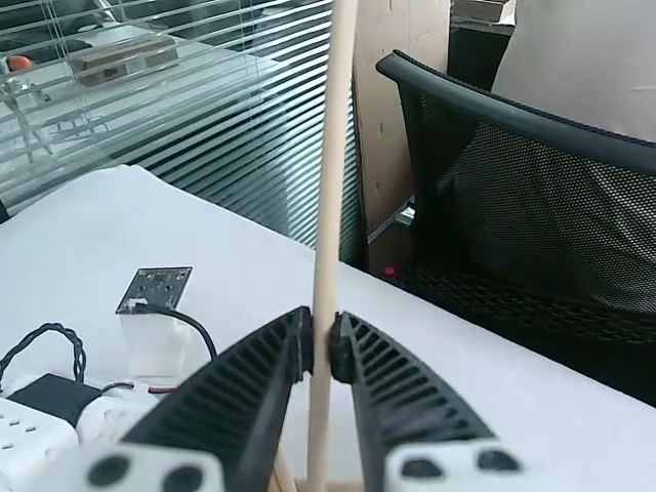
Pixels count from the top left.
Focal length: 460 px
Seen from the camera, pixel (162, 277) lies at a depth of 30.1 centimeters.
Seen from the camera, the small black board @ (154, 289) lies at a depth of 29.2 centimeters.
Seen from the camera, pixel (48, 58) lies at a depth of 57.7 centimeters.
